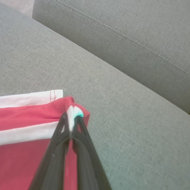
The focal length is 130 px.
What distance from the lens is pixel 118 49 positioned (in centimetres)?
34.8

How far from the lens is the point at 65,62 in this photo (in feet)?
0.722

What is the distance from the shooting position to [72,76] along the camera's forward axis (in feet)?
0.683

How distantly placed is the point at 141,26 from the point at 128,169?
1.030ft

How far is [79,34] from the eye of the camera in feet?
1.166

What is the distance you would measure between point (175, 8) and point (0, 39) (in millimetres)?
418

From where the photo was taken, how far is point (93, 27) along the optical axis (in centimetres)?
34.1

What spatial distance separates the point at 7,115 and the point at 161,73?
340 millimetres

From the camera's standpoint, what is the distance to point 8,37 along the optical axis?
214 mm

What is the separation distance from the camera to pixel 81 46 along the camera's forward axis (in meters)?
0.367

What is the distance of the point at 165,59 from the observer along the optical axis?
0.335 m

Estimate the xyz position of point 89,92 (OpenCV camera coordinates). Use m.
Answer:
(-0.008, -0.004, 0.202)

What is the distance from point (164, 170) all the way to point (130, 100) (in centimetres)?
10.4

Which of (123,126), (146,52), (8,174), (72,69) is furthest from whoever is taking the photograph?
(146,52)

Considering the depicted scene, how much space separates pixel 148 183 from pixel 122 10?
36.1cm

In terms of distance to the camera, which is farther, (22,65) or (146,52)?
(146,52)

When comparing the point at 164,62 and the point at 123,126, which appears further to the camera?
the point at 164,62

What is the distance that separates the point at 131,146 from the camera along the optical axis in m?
0.178

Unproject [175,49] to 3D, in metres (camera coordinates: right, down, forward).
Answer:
(0.179, -0.102, 0.337)

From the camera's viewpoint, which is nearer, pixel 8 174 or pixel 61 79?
pixel 8 174

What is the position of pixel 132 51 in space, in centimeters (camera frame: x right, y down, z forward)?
(8.7, -10.4, 34.2)

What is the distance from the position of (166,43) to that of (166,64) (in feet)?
0.159

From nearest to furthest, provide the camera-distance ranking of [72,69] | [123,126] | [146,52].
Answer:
[123,126]
[72,69]
[146,52]
